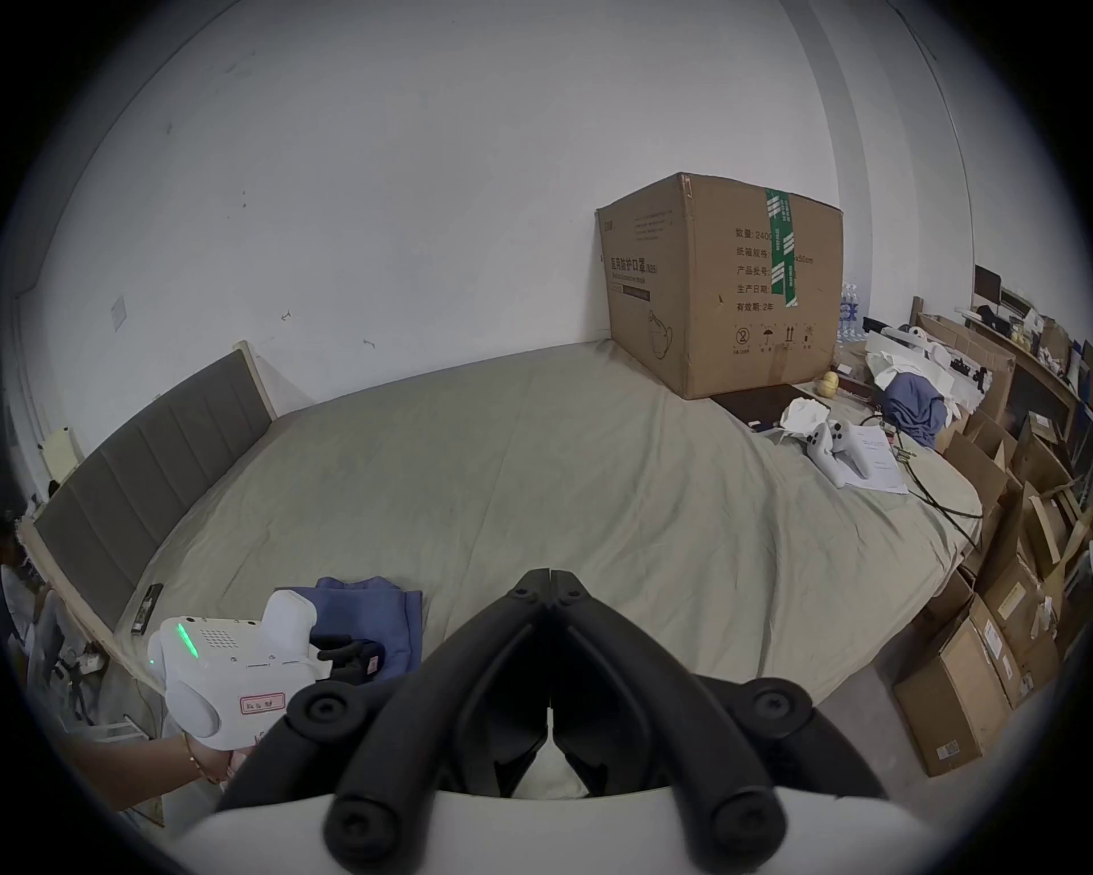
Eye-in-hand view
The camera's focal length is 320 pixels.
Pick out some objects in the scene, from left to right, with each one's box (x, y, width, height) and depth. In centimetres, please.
blue crumpled cloth: [288, 576, 134, 105]; 32.2 cm
large cardboard box: [597, 173, 246, 226]; 56.4 cm
crumpled white tissue: [780, 398, 50, 38]; 49.5 cm
yellow round object: [816, 371, 23, 27]; 61.7 cm

